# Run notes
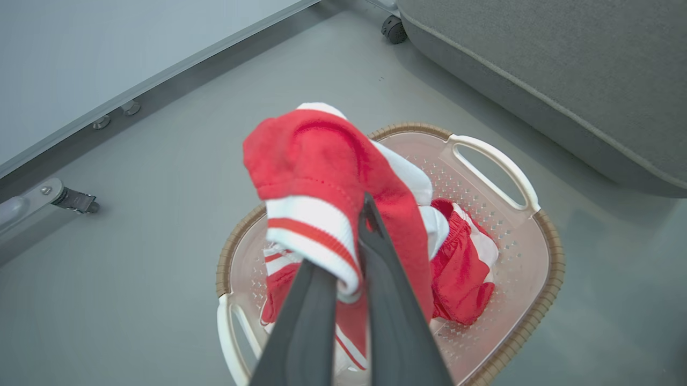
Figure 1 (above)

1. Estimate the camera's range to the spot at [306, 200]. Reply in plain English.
The camera sees the spot at [306, 200] at a depth of 7.9 cm.
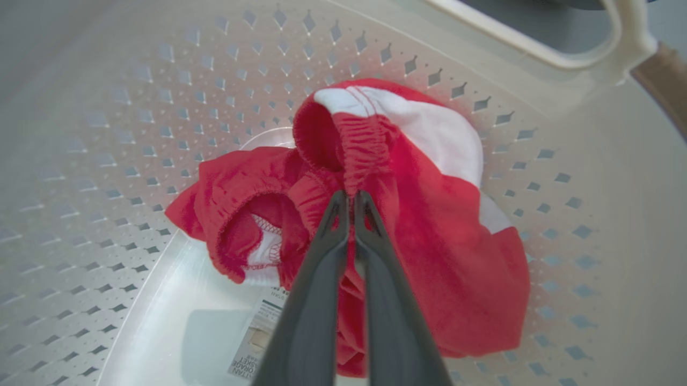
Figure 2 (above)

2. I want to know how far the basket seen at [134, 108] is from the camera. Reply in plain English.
The basket seen at [134, 108] lies at roughly 10.7 cm from the camera.
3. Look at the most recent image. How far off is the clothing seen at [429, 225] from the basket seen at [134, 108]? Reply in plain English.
The distance separating the basket seen at [134, 108] and the clothing seen at [429, 225] is roughly 13.6 cm.
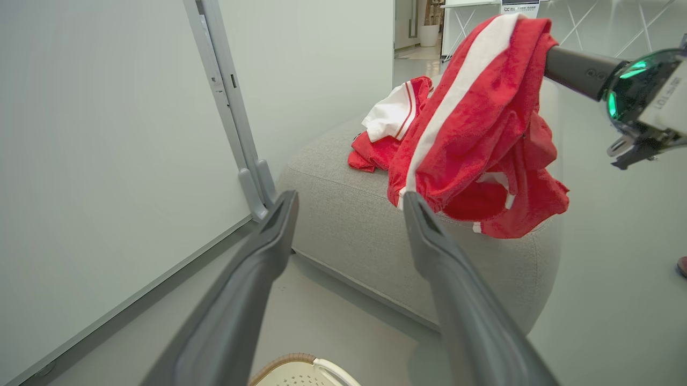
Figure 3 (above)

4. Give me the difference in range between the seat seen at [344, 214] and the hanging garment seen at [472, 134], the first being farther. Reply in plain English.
The difference in camera distance, the seat seen at [344, 214] minus the hanging garment seen at [472, 134], is 32.0 cm.
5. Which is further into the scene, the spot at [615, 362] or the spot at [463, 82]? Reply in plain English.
Looking at the spot at [615, 362] and the spot at [463, 82], the one further back is the spot at [615, 362].
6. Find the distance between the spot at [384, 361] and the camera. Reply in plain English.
The photo places the spot at [384, 361] at a depth of 52.4 cm.
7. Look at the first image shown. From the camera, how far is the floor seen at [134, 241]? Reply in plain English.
The distance between the lens and the floor seen at [134, 241] is 45.3 cm.
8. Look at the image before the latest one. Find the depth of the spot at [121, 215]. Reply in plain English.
Looking through the camera, the spot at [121, 215] is about 12.8 cm away.
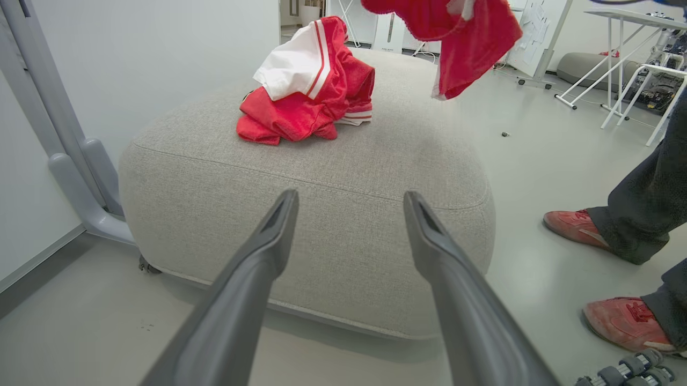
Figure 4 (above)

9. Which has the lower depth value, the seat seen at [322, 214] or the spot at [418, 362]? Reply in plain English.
Comparing the seat seen at [322, 214] and the spot at [418, 362], the smaller distance from the camera belongs to the seat seen at [322, 214].
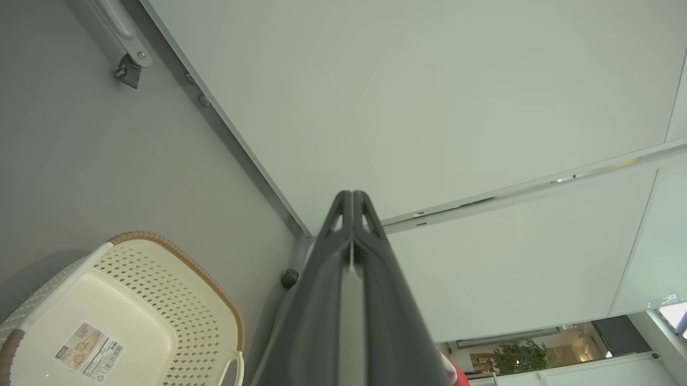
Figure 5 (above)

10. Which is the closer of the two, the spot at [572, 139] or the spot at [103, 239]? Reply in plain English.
When the spot at [572, 139] and the spot at [103, 239] are compared by distance to the camera, the closer is the spot at [103, 239].
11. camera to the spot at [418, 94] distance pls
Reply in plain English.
The spot at [418, 94] is at a depth of 66.8 cm.
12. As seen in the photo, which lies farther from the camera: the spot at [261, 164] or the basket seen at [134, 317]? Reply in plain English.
Measured from the camera, the farther of the spot at [261, 164] and the basket seen at [134, 317] is the spot at [261, 164].
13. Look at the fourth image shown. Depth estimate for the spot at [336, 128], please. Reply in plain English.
The spot at [336, 128] sits 37.3 cm from the camera.
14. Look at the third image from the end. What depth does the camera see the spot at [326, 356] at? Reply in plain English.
The z-distance from the camera to the spot at [326, 356] is 54.2 cm.
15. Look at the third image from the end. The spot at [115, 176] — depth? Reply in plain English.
Measured from the camera, the spot at [115, 176] is 54.2 cm away.
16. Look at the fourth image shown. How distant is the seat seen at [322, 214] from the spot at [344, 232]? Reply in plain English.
Taking depth into account, the spot at [344, 232] and the seat seen at [322, 214] are 3.3 cm apart.
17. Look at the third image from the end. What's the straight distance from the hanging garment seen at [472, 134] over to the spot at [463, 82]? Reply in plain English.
The vector from the hanging garment seen at [472, 134] to the spot at [463, 82] has a length of 3.7 cm.
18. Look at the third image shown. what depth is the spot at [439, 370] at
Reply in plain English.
The spot at [439, 370] appears at a camera distance of 49.8 cm.
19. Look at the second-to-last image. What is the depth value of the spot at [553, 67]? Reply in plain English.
Seen from the camera, the spot at [553, 67] lies at a depth of 271.0 cm.
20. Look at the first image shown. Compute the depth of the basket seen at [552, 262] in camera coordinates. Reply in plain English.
The estimated depth of the basket seen at [552, 262] from the camera is 23.8 cm.
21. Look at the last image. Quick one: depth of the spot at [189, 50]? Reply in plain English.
The depth of the spot at [189, 50] is 62.9 cm.
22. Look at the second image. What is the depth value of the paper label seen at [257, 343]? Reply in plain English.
In camera coordinates, the paper label seen at [257, 343] has a depth of 17.7 cm.
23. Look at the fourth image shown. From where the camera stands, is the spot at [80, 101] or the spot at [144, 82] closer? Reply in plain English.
Measured from the camera, the closer of the spot at [80, 101] and the spot at [144, 82] is the spot at [80, 101].
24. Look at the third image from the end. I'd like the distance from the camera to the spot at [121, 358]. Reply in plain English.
Looking through the camera, the spot at [121, 358] is about 56.3 cm away.
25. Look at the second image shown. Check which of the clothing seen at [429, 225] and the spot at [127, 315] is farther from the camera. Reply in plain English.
For the clothing seen at [429, 225] versus the spot at [127, 315], the deeper object is the spot at [127, 315].
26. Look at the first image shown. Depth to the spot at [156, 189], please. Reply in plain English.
In camera coordinates, the spot at [156, 189] has a depth of 49.9 cm.
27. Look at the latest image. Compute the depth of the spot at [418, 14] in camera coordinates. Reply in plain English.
The depth of the spot at [418, 14] is 56.3 cm.
